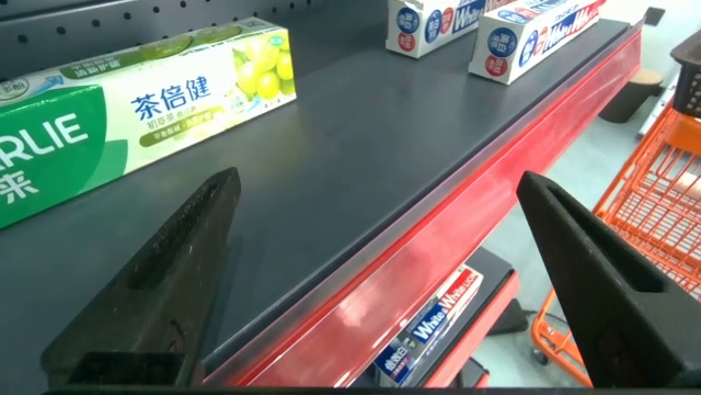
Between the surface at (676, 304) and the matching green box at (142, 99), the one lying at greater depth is the matching green box at (142, 99).
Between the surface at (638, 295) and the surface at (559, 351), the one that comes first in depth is the surface at (638, 295).
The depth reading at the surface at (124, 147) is 7.8 inches.
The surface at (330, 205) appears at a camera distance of 7.4 inches.
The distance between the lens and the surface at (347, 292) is 6.3 inches.
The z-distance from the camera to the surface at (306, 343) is 5.9 inches.
